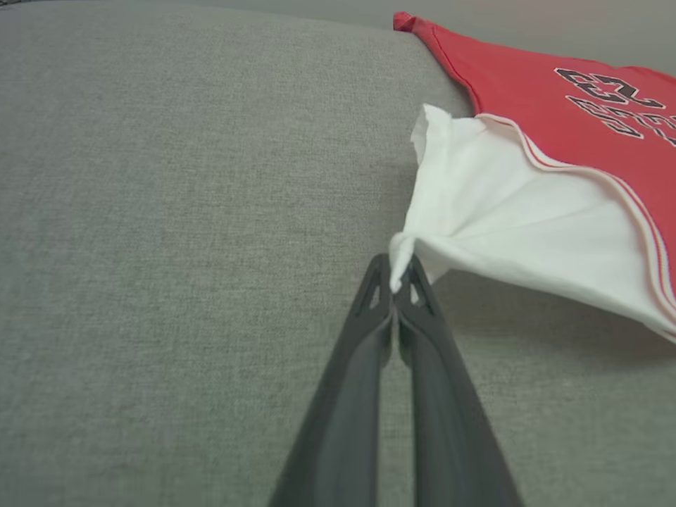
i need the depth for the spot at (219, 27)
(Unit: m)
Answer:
about 0.280 m
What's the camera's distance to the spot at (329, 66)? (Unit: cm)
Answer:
about 25.3 cm
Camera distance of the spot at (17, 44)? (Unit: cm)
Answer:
about 25.4 cm
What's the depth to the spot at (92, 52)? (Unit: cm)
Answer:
about 24.6 cm
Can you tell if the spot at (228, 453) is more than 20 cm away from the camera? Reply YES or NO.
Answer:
NO
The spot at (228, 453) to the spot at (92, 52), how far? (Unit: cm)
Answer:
about 27.5 cm
